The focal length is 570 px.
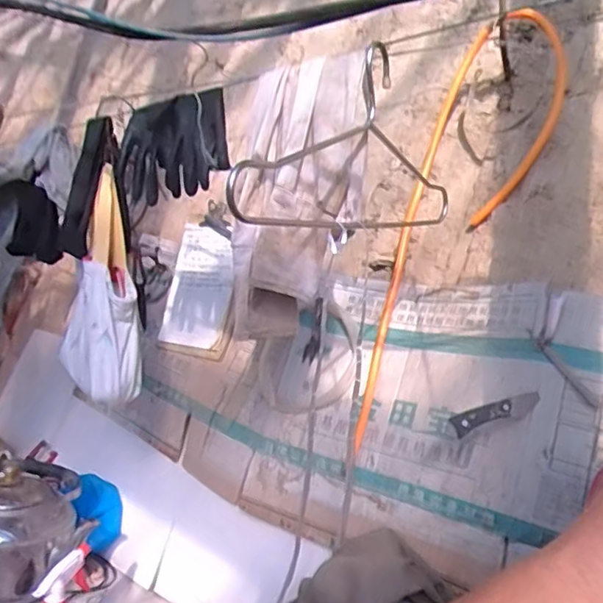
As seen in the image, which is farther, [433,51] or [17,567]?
[433,51]

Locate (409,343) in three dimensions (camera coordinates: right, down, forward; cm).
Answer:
(17.5, 6.8, 93.2)

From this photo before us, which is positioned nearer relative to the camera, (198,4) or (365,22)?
(365,22)

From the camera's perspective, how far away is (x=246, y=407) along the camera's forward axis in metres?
1.052

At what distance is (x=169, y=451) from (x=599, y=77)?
1.025 m

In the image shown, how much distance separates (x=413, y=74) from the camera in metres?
1.157

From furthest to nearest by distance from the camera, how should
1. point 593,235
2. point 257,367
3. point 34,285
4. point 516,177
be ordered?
1. point 34,285
2. point 257,367
3. point 516,177
4. point 593,235

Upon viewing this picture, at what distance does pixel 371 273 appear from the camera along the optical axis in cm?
103.9

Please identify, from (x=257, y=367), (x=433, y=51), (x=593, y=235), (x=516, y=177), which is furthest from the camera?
(x=433, y=51)

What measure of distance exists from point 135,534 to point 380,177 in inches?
33.35

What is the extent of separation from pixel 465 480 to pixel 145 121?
67.2cm

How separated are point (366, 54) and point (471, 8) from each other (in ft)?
2.166

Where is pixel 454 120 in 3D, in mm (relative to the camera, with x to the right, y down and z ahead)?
(283, -333, 1059)

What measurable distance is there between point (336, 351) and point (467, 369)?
0.782 feet

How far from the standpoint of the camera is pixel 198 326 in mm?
1220

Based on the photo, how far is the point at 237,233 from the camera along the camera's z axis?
0.681 meters

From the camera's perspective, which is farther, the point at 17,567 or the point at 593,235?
the point at 17,567

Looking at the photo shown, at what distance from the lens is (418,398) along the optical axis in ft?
2.897

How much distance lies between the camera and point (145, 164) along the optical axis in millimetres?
871

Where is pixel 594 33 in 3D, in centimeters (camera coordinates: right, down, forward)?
(49.1, -44.9, 96.1)

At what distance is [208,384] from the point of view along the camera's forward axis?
113.4 centimetres

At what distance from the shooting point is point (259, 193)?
2.255 ft

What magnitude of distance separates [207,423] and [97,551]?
0.350m
